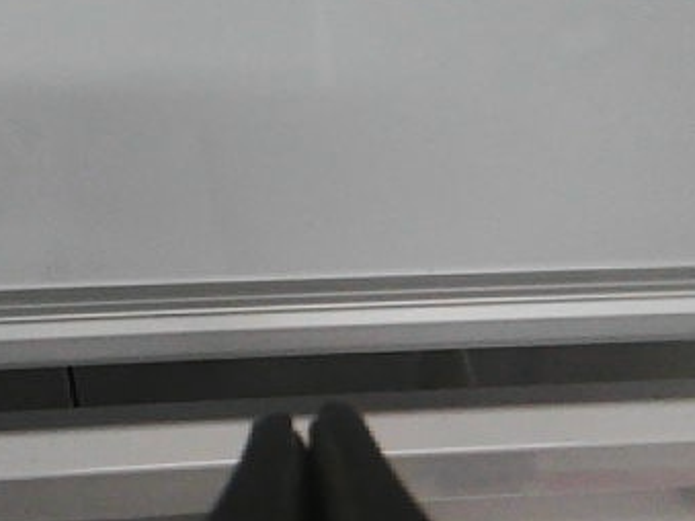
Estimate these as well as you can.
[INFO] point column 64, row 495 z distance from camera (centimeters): 25
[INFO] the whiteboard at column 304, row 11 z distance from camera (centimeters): 20
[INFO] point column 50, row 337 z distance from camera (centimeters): 21
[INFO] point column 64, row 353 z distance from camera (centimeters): 21
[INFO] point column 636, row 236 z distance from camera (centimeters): 24
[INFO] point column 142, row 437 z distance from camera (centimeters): 25
